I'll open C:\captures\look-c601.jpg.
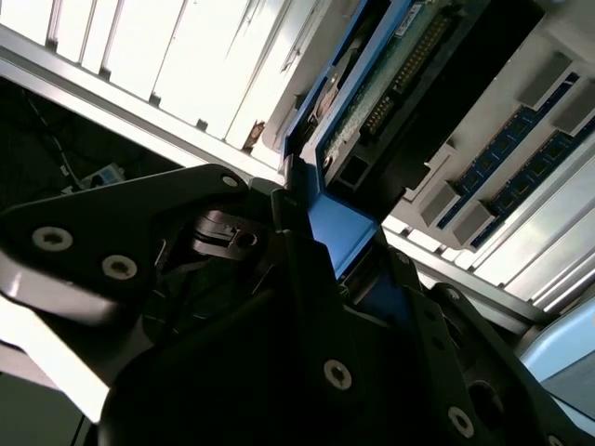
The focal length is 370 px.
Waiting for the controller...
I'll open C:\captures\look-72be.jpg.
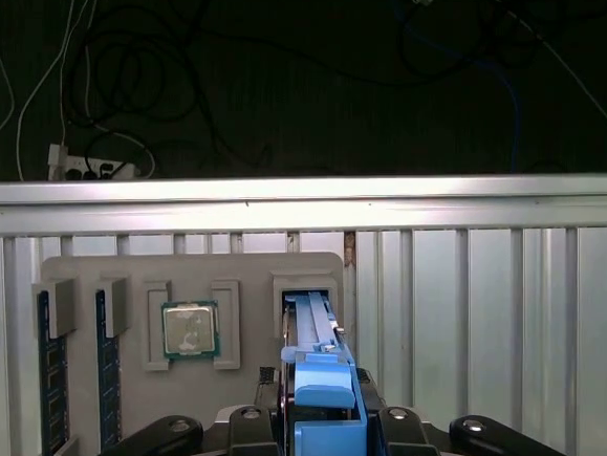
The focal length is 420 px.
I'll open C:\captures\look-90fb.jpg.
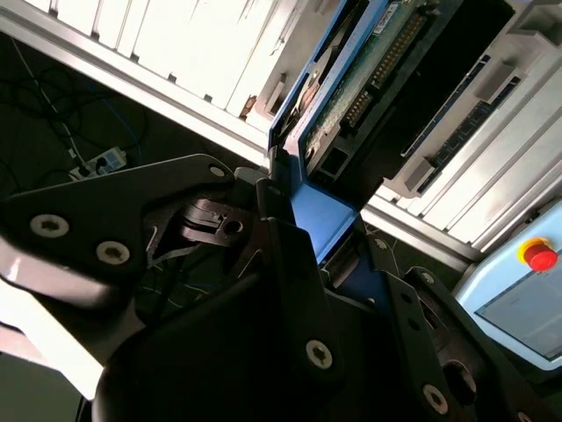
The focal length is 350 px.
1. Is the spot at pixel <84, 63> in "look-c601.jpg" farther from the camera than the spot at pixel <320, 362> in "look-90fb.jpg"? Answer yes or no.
yes
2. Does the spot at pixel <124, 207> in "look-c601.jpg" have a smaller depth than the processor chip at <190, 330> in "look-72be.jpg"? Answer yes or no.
yes
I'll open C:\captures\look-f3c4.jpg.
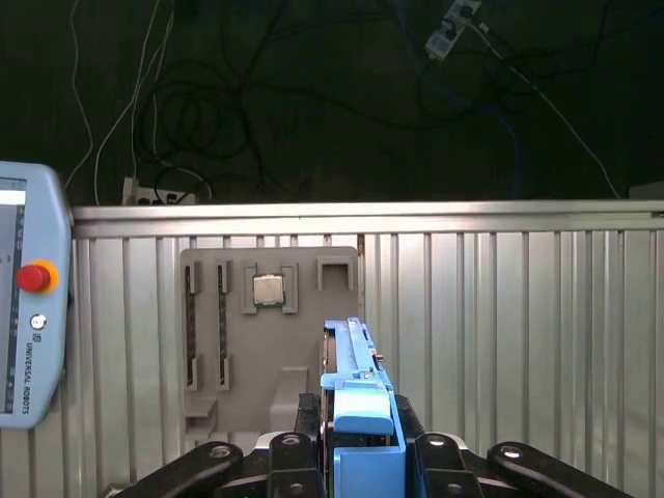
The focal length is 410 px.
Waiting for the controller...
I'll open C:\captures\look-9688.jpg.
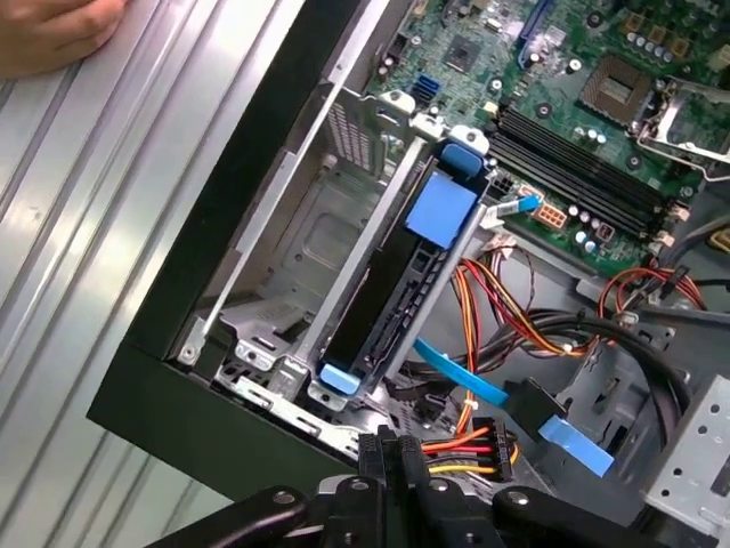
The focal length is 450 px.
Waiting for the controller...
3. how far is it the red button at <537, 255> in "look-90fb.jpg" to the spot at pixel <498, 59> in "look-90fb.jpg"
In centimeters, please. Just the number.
21.4
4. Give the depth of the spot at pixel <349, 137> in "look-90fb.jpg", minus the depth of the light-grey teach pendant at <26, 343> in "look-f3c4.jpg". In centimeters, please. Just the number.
-32.4
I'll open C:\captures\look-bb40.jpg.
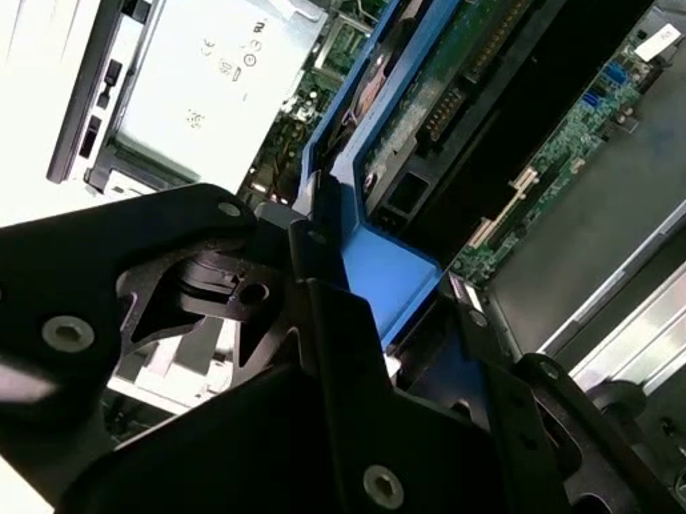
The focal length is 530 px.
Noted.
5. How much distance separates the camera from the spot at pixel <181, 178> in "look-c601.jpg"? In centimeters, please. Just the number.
10.1
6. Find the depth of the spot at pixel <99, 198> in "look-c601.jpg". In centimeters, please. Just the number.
8.0
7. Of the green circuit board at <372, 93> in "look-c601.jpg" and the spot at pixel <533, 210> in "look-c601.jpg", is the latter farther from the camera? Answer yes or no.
yes
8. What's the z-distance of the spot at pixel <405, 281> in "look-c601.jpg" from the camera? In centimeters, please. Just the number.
11.4
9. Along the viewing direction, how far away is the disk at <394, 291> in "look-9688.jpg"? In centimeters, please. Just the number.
19.4
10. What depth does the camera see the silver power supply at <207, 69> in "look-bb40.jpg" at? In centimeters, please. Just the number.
28.4
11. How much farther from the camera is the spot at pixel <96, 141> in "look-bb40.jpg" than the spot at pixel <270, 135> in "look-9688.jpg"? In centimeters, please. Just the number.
11.9
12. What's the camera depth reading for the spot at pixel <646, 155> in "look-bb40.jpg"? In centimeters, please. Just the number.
39.2
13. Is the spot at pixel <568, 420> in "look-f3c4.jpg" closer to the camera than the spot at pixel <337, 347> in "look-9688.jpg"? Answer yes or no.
no
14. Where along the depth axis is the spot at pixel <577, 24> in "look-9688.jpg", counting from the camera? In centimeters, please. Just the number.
32.5
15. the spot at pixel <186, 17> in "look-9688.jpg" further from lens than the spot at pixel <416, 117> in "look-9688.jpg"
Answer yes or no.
yes
